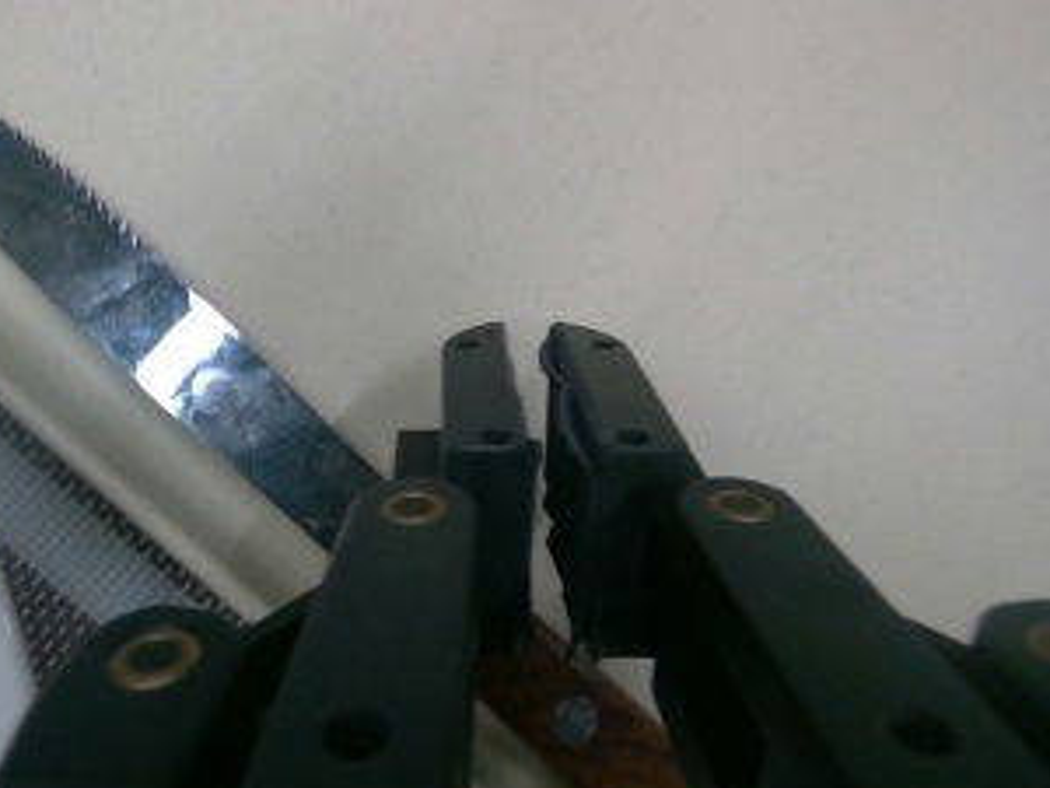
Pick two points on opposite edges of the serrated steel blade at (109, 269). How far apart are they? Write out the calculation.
True size ~ 1.5 cm
Edges: (68, 313), (138, 240)
Size in pixels = sqrt((138 - 68)**2 + (313 - 240)**2) = 101 px
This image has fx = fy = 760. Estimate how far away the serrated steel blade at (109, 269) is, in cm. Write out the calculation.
Distance = focal length * true size / size in pixels = 760 * 1.5 / 101 = 11.3 cm
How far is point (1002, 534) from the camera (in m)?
0.121
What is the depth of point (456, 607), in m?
0.061
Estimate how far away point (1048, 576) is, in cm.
12.1
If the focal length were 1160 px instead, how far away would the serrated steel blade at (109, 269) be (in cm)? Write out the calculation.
Distance = focal length * true size / size in pixels = 1160 * 1.5 / 101 = 17.2 cm
